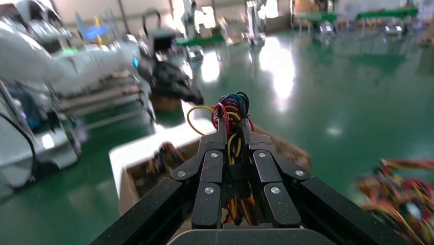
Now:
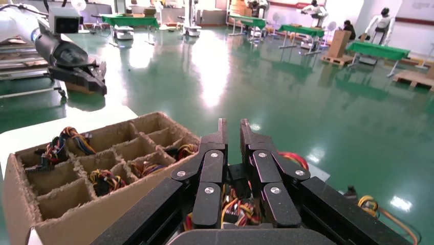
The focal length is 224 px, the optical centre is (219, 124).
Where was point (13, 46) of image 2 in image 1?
[114, 79]
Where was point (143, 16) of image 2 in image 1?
[211, 35]
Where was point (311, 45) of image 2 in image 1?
[400, 28]
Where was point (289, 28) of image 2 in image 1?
[368, 15]
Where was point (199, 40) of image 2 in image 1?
[265, 47]
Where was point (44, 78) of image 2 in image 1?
[136, 103]
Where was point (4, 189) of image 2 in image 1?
[121, 200]
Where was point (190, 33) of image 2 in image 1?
[255, 42]
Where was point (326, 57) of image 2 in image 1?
[426, 39]
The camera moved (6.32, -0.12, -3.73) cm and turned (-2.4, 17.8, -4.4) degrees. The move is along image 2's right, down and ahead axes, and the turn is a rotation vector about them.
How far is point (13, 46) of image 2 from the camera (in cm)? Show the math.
Same point in image 1: (114, 79)
Lens distortion: small
With the camera's turn undone = (114, 79) rotated by (2.4, -17.8, 4.4) degrees = (14, 44)
Shift in y = 44 - 46 = -2 px, too small to triangulate
Depth by eye: about 307.5 cm
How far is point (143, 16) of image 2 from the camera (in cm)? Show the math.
Same point in image 1: (211, 35)
Lens distortion: small
With the camera's turn undone = (211, 35) rotated by (2.4, -17.8, 4.4) degrees = (145, 15)
Shift in x = 145 - 143 = 2 px, too small to triangulate
Depth by eye: about 611.3 cm
